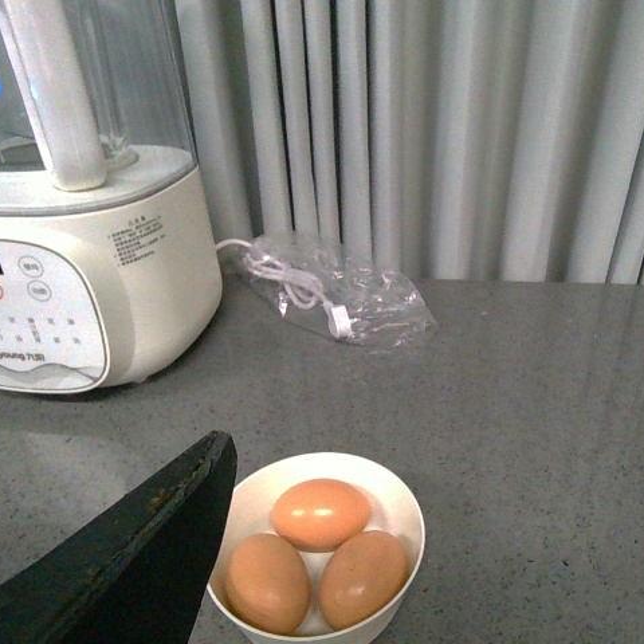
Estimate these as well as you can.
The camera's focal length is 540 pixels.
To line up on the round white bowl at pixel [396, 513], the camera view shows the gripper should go down.
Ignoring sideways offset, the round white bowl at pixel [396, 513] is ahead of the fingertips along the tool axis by 14.5 centimetres.
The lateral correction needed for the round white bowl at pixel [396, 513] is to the left.
